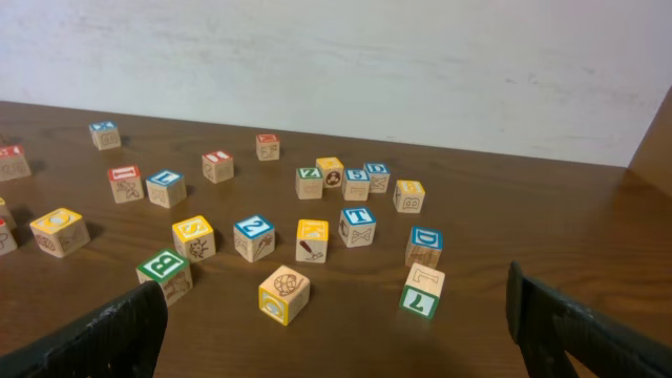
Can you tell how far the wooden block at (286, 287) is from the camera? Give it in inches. 10.7
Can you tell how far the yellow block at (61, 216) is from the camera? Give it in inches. 12.3
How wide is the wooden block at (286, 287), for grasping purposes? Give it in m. 0.037
